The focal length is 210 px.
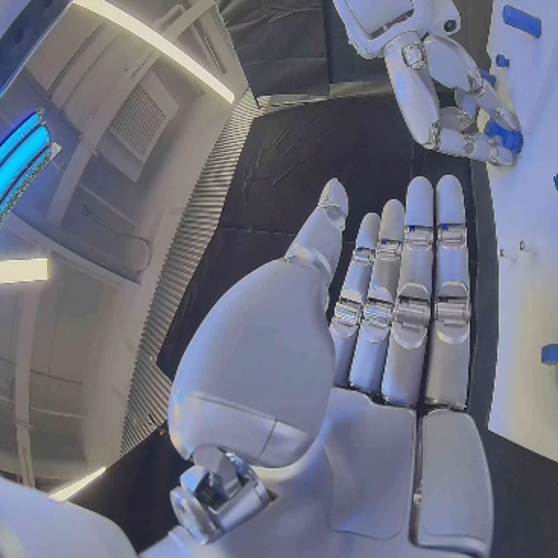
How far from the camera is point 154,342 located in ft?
4.29

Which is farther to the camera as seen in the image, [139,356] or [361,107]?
[139,356]

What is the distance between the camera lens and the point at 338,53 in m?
0.83

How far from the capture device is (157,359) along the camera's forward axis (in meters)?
1.15

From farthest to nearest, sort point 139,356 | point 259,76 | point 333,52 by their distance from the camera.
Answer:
point 139,356, point 259,76, point 333,52

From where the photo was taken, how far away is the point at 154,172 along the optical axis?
1.77m

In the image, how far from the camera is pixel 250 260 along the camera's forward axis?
0.97m

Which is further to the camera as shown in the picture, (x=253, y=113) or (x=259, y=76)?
(x=253, y=113)

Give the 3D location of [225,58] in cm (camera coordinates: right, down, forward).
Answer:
(-72.3, -209.7, 190.4)

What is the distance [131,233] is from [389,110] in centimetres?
220.4

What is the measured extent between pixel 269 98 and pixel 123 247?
170.4 centimetres

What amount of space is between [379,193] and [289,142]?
0.58 m

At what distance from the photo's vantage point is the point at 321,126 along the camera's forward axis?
948mm

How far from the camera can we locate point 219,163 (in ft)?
4.63

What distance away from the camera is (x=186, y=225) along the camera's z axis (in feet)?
4.70

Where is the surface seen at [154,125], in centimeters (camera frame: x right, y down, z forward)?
(-125.1, -115.4, 160.6)

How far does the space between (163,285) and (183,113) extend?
1531 millimetres

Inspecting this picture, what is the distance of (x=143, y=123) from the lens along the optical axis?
151.1 centimetres

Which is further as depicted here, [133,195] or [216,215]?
[133,195]

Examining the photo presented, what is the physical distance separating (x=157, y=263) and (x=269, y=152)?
1.16m

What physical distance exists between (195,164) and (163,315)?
40.59 inches

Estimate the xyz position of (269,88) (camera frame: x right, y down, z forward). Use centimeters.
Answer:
(-8.8, -96.5, 109.9)

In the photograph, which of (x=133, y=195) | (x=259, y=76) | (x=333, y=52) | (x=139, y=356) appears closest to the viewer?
(x=333, y=52)
